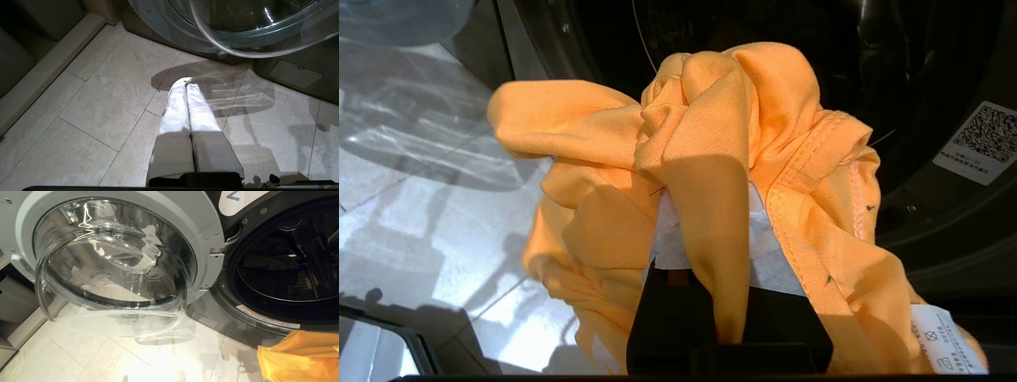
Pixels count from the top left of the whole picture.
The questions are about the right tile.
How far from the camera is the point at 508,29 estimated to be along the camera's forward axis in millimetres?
503

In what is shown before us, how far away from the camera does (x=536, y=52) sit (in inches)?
20.74

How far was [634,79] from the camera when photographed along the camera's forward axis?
53.2 cm

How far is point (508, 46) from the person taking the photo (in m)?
0.527

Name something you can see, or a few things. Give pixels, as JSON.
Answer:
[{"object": "QR sticker", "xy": [979, 140]}]

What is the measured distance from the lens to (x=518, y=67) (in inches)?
21.77
